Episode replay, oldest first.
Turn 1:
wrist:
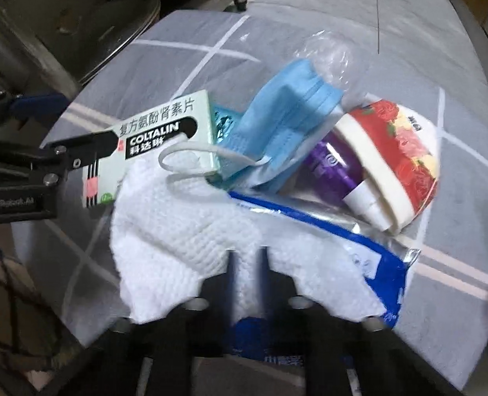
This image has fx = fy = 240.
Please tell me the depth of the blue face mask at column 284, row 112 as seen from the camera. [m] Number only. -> 0.124
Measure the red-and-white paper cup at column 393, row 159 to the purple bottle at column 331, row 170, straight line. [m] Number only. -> 0.047
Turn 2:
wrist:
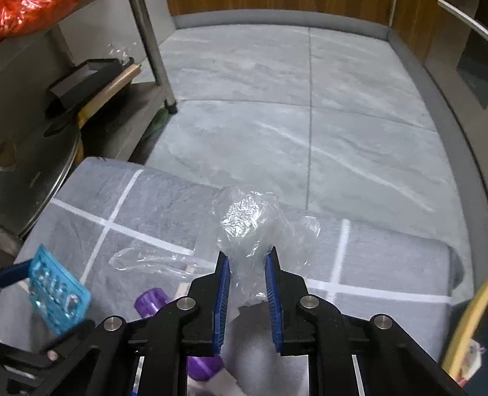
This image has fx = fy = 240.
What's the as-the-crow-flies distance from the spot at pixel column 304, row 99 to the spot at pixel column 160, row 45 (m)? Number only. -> 0.912
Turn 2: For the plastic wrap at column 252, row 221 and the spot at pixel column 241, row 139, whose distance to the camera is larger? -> spot at pixel column 241, row 139
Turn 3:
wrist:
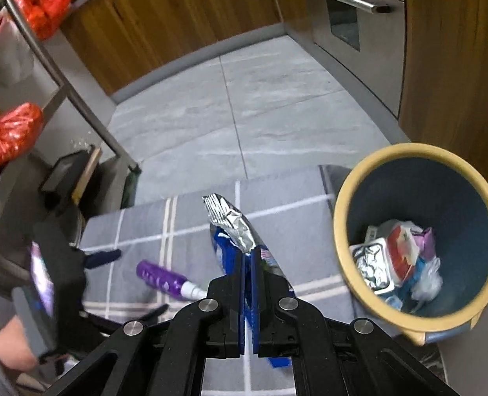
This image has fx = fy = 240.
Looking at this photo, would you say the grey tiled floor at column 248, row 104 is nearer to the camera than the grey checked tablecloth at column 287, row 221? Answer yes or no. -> no
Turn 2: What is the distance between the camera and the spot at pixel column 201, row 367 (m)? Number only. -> 0.149
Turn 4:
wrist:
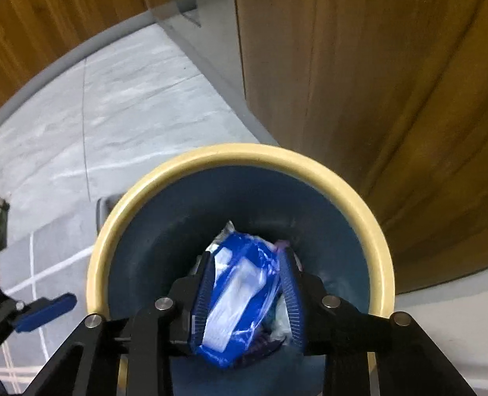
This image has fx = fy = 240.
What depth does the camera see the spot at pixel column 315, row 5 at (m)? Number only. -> 0.165
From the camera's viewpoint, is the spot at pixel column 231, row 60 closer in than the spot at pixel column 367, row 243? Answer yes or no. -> no
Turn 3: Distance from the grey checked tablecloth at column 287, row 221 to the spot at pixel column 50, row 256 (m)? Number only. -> 0.284
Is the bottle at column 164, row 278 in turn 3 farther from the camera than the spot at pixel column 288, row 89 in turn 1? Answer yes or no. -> yes
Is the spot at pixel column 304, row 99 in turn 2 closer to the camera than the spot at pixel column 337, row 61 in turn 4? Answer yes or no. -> no
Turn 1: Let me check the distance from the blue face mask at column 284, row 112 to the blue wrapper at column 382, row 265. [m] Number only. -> 0.111
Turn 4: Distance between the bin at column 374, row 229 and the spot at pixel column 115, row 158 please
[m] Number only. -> 0.628
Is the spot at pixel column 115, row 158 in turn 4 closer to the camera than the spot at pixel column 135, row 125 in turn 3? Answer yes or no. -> yes
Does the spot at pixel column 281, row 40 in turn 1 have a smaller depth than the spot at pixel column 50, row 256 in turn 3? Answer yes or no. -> no
